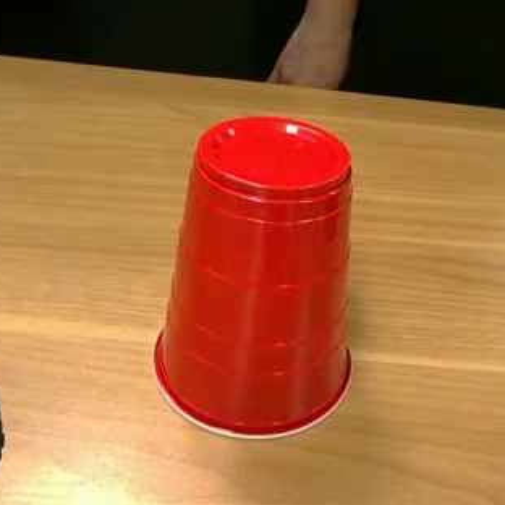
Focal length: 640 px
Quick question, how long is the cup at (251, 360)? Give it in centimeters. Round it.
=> 13 cm
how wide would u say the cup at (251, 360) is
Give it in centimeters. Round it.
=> 7 cm
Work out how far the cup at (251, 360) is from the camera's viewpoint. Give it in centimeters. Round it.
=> 25 cm
